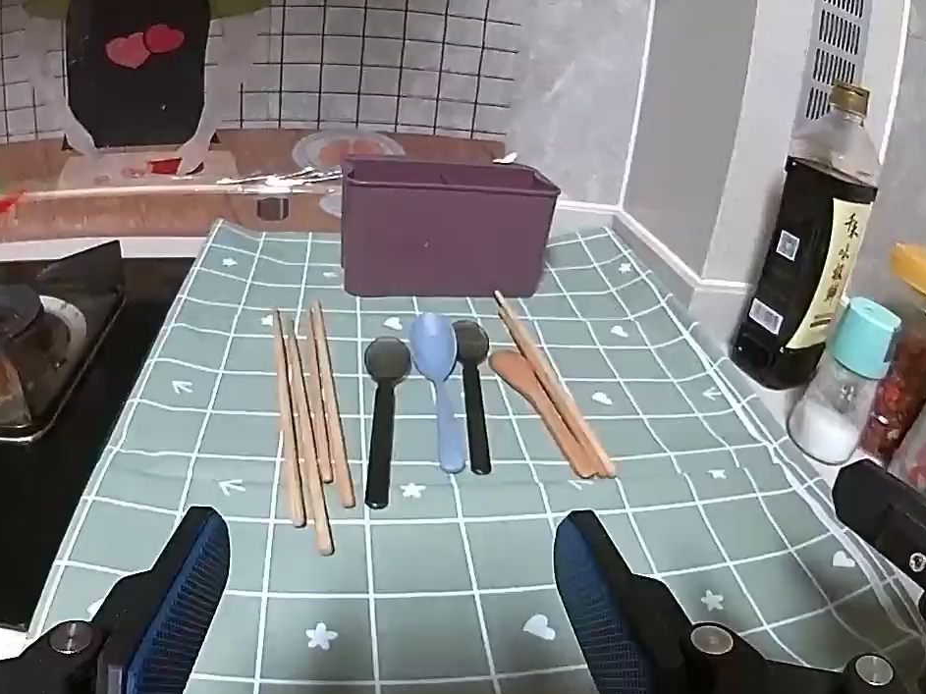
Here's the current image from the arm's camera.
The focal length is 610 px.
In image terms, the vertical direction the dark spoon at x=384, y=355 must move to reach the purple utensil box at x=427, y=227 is up.
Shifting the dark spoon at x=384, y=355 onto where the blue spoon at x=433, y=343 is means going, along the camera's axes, 0.036 metres to the right, 0.009 metres up and 0.005 metres back.
